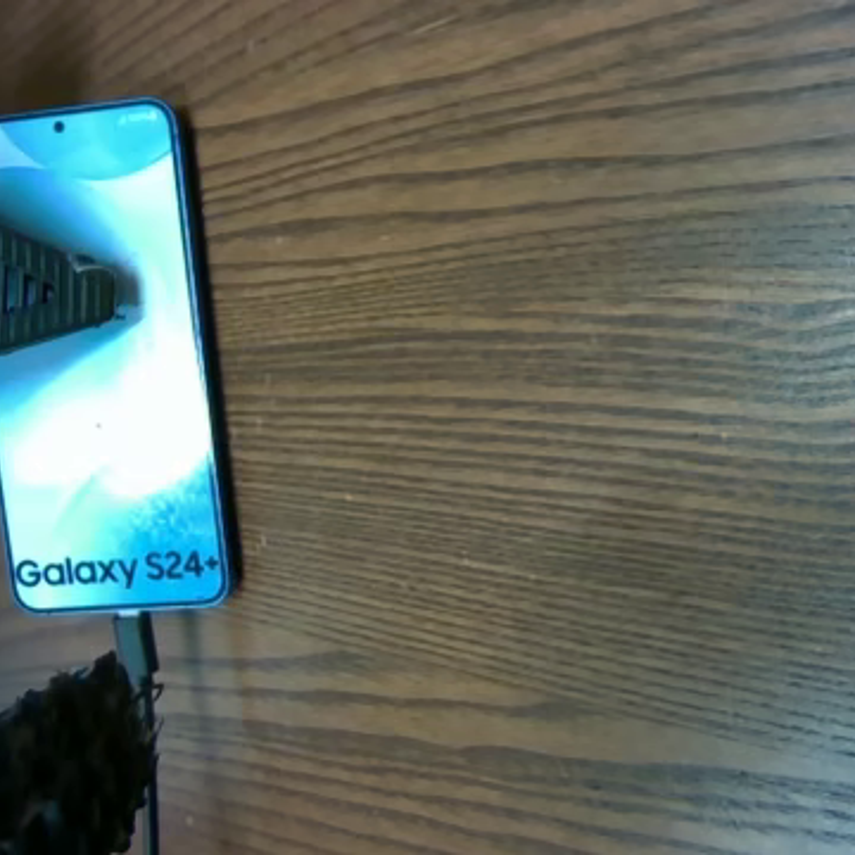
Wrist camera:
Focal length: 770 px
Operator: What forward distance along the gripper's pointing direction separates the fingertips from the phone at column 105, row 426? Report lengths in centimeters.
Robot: Around 15.2 centimeters forward.
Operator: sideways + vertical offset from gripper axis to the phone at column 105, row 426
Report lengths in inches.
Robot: Move the gripper 5.5 inches to the left and 1.3 inches down.
